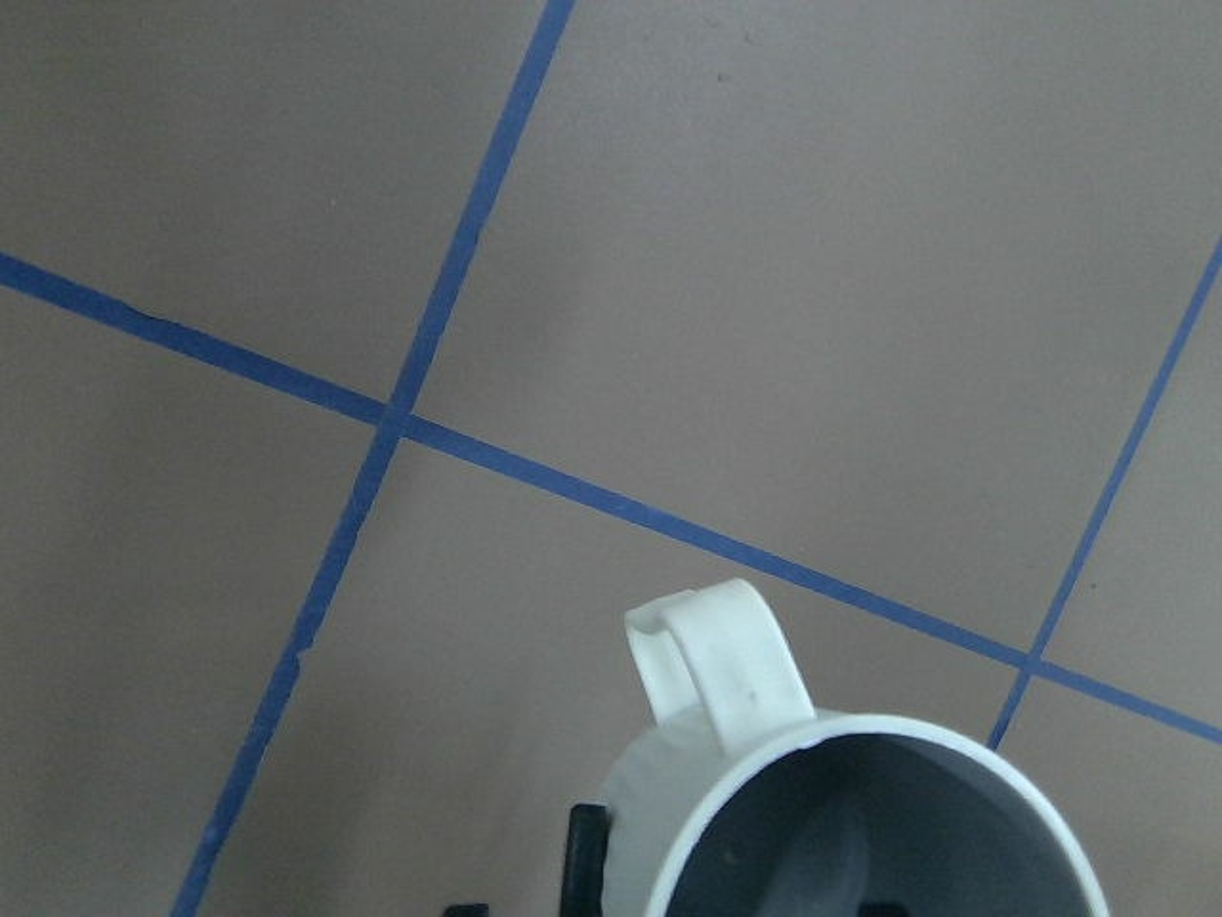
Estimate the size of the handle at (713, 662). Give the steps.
Actual size ≈ 3.0 cm
Endpoints: (685, 590), (747, 746)
Size in pixels = sqrt((747 - 685)^2 + (746 - 590)^2) = 168 px
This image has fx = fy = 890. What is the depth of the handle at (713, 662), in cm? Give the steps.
Depth = focal length * actual size / size in pixels = 890 * 3.0 / 168 = 15.9 cm
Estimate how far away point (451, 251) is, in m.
0.35
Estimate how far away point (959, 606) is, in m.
0.49
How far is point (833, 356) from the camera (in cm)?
42.4
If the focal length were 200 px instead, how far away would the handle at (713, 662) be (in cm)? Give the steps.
Depth = focal length * actual size / size in pixels = 200 * 3.0 / 168 = 3.6 cm
